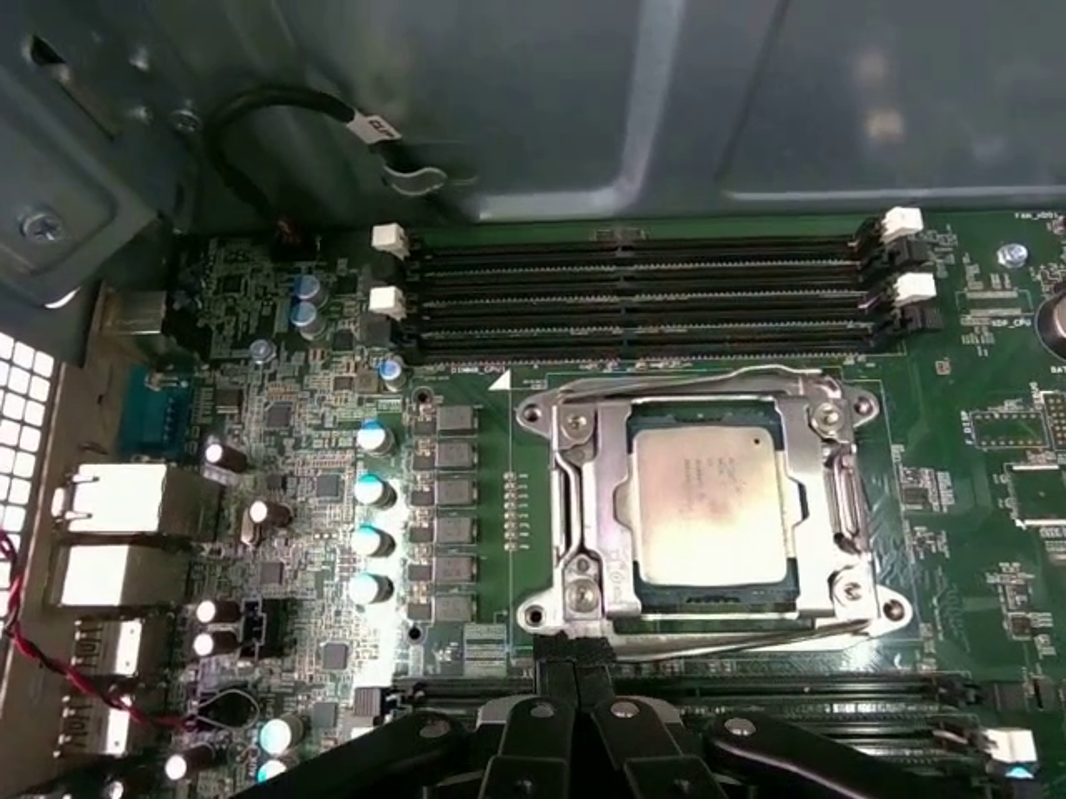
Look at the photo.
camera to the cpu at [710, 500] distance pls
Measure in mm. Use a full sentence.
The estimated depth of the cpu at [710, 500] from the camera is 174 millimetres.

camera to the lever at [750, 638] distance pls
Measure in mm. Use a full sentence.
The estimated depth of the lever at [750, 638] from the camera is 170 millimetres.

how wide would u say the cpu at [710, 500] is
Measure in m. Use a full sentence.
The span of the cpu at [710, 500] from edge to edge is 0.038 metres.

